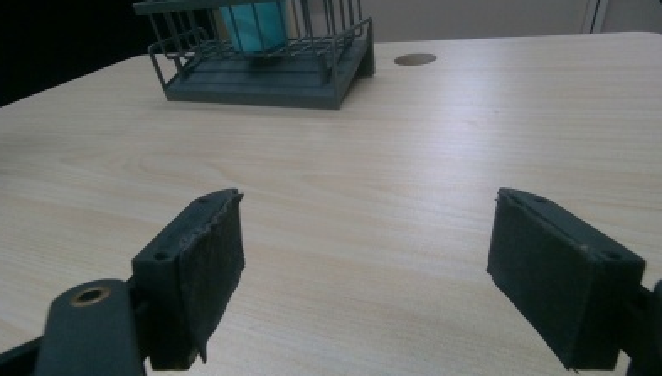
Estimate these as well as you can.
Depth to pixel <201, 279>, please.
Approximately 7.2 centimeters

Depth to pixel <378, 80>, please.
Approximately 38.5 centimeters

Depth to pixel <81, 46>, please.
Approximately 80.7 centimeters

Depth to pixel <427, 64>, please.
Approximately 40.2 centimeters

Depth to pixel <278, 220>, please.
Approximately 21.6 centimeters

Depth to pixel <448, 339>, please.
Approximately 14.1 centimeters

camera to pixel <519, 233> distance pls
Approximately 8.5 centimeters

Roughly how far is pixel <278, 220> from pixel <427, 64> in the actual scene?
Approximately 27.8 centimeters

